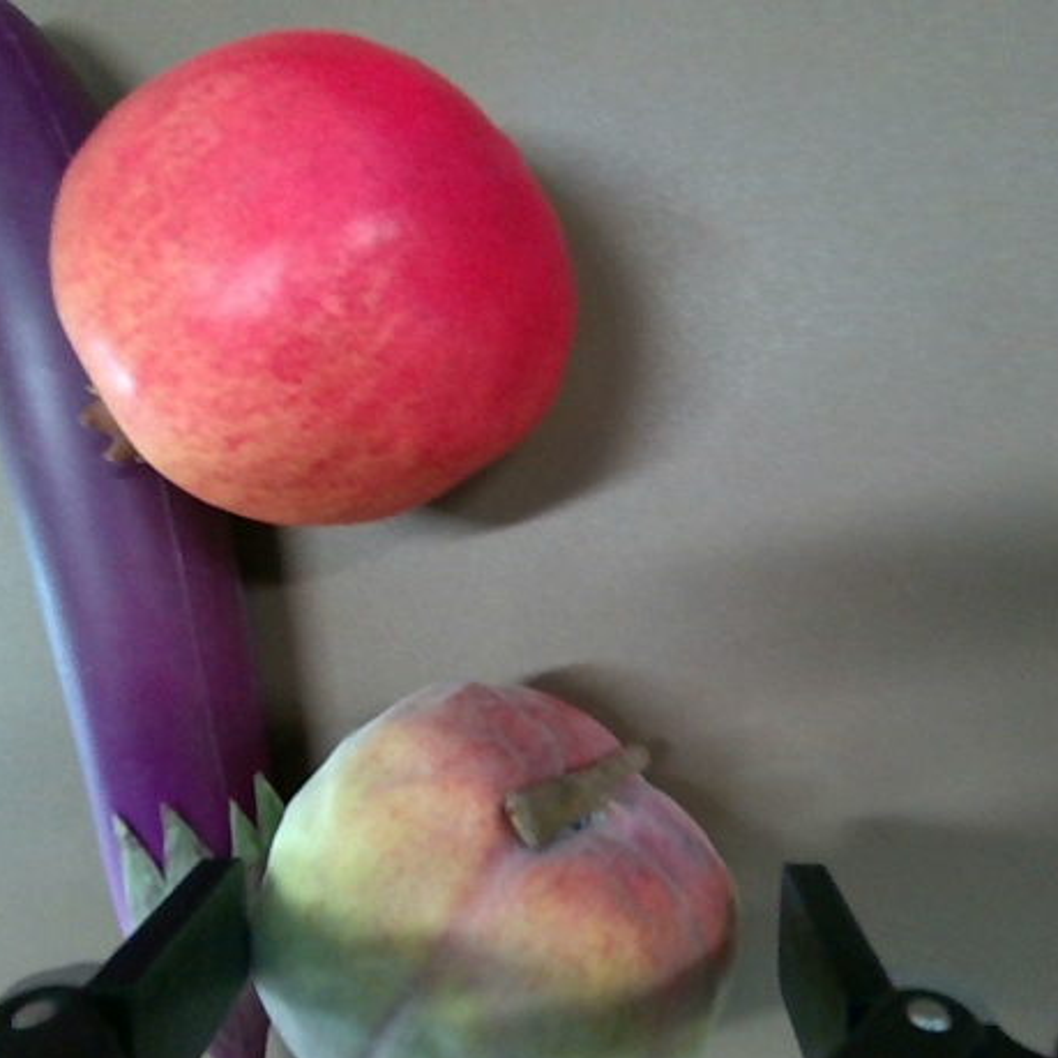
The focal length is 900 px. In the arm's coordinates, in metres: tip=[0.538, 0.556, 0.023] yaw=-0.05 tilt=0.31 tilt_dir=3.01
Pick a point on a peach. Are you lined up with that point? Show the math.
Peach: pixel (499, 886)
Spot straight below the gripper: (525, 881)
Offset right in the picture ≈ 0.007 m, after correcting for the viewing angle (in raw pixels, the point is left of the landing spot)
Offset up in the picture ≈ 0.013 m
Picture right, in the arm's axes = (cos(yaw), sin(yaw)) = (cos(-0.05), sin(-0.05)) = (0.999, -0.050)
Picture up, in the arm's axes = (-sin(yaw), cos(yaw)) = (0.050, 0.999)
Move = offset right · picture right + offset up · picture up = 0.007 · (0.999, -0.050) + 0.013 · (0.050, 0.999) = (0.008, 0.013) m
New position = tip + move = (0.538, 0.556) + (0.008, 0.013) = (0.546, 0.569) m
Length of the move = √(0.008² + 0.013²) = 0.015 m
Lined up (within 0.02 m)? 0.015 < 0.02, so yes
